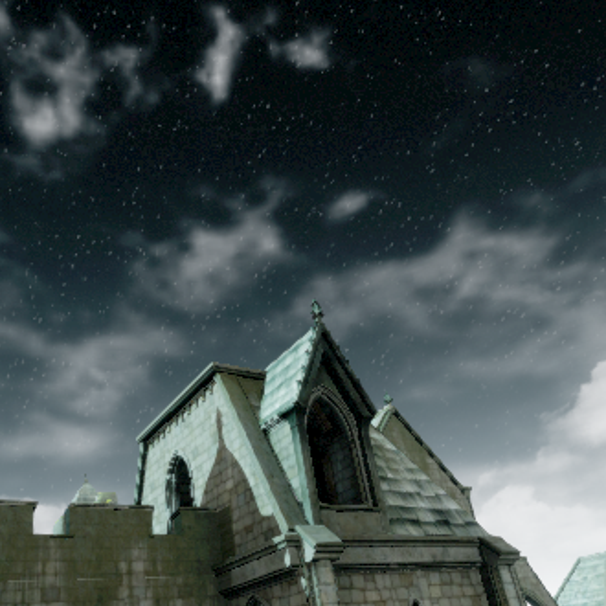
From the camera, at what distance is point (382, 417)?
42.2 meters

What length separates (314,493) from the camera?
14693mm

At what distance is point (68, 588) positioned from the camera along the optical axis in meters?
13.1

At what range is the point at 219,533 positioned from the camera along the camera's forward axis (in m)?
16.4

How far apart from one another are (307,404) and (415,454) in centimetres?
2841

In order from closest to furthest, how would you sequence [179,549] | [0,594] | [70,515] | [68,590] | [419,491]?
[0,594]
[68,590]
[70,515]
[179,549]
[419,491]

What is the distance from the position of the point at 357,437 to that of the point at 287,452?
7.73 ft

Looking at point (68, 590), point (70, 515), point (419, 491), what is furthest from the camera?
point (419, 491)

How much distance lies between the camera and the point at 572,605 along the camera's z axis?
165 feet

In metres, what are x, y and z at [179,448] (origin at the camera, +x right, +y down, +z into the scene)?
(-4.39, 5.28, 19.75)

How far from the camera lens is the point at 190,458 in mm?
18919

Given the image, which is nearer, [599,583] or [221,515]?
[221,515]

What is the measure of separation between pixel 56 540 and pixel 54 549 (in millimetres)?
233

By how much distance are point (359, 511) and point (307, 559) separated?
247 cm

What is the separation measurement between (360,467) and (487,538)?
15.0 feet

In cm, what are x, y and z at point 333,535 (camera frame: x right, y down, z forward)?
(71, 576, 1375)

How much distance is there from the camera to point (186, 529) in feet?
51.9

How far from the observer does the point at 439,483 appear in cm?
4177

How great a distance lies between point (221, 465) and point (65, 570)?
17.8ft

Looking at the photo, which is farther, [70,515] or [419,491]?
[419,491]

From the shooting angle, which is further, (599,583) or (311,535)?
(599,583)

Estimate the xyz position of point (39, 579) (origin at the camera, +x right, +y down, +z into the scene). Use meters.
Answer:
(-6.41, 6.79, 12.84)

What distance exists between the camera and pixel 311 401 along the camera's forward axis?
54.8 ft
